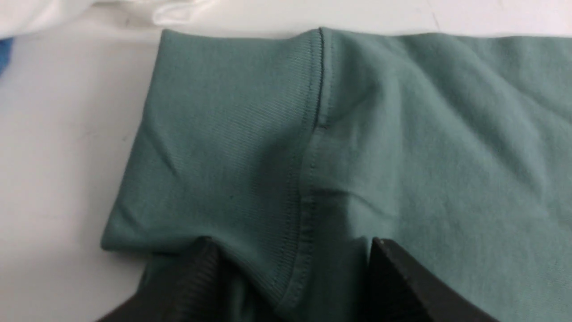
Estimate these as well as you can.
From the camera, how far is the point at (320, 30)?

Approx. 15.6 cm

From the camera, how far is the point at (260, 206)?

Approx. 12.7 cm

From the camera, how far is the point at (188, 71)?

Approx. 14.2 cm

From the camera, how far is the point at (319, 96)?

Approx. 14.3 cm

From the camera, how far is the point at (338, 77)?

Approx. 14.8 cm

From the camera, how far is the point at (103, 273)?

Approx. 12.2 cm

